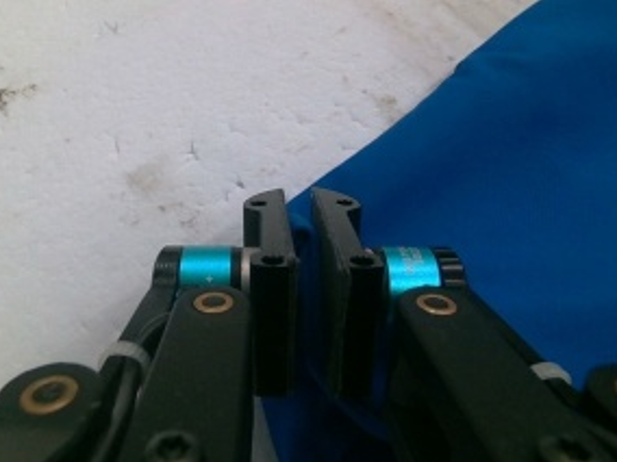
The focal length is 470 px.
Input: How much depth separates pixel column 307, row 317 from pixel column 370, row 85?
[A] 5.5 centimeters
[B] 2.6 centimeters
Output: [A]
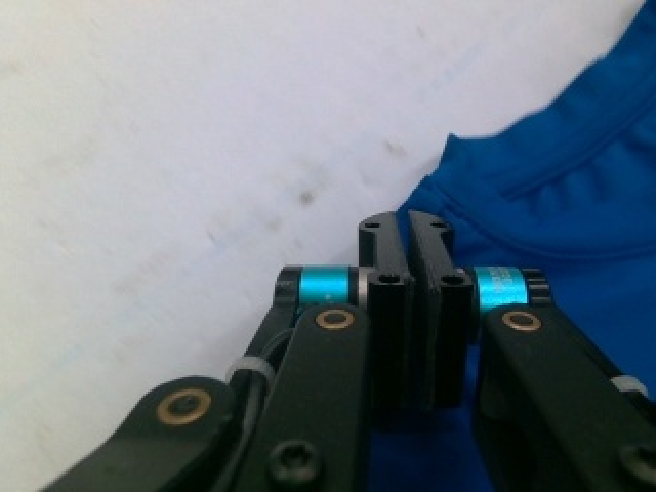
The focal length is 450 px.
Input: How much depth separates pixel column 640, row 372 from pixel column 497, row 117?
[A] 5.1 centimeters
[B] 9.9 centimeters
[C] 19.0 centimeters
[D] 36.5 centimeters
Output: [A]
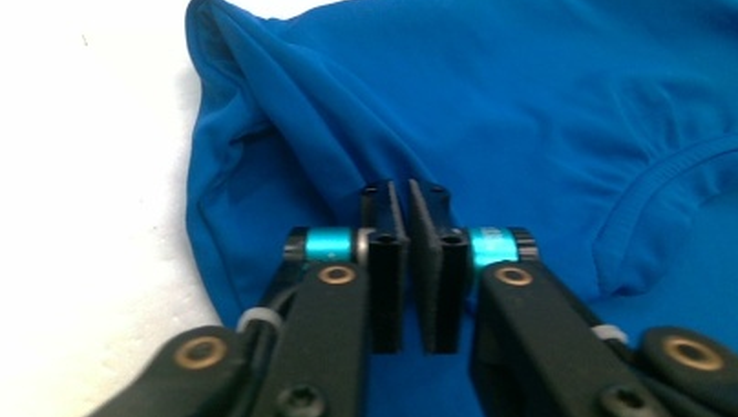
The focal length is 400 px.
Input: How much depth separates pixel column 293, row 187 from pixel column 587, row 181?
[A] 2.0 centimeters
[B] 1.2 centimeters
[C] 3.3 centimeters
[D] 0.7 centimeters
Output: [C]
